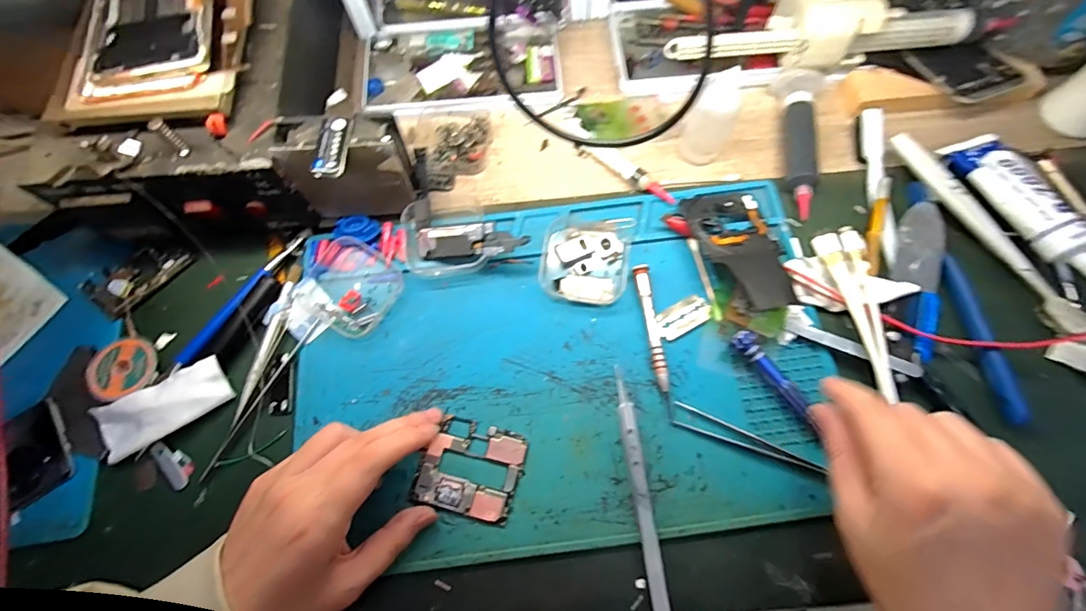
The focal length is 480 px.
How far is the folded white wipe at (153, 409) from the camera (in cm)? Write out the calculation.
Edge pixels: (101, 437), (225, 375)
Real size across the line of sight ~ 9.5 cm
Size in pixels = sqrt((225 - 101)**2 + (437 - 375)**2) = 139 px
Distance = focal length * real size / size in pixels = 480 * 9.5 / 139 = 32.8 cm
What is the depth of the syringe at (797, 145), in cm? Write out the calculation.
Edge pixels: (808, 69), (800, 220)
Real size across the line of sight ~ 12.4 cm
Size in pixels = sqrt((808 - 800)**2 + (220 - 69)**2) = 151 px
Distance = focal length * real size / size in pixels = 480 * 12.4 / 151 = 39.4 cm
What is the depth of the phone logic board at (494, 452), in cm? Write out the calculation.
Edge pixels: (422, 455), (518, 483)
Real size across the line of sight ~ 6.6 cm
Size in pixels = sqrt((518 - 422)**2 + (483 - 455)**2) = 100 px
Distance = focal length * real size / size in pixels = 480 * 6.6 / 100 = 31.7 cm
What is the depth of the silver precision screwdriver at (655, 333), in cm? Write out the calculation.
Edge pixels: (640, 265), (669, 419)
Real size across the line of sight ~ 11.2 cm
Size in pixels = sqrt((669 - 640)**2 + (419 - 265)**2) = 157 px
Distance = focal length * real size / size in pixels = 480 * 11.2 / 157 = 34.2 cm
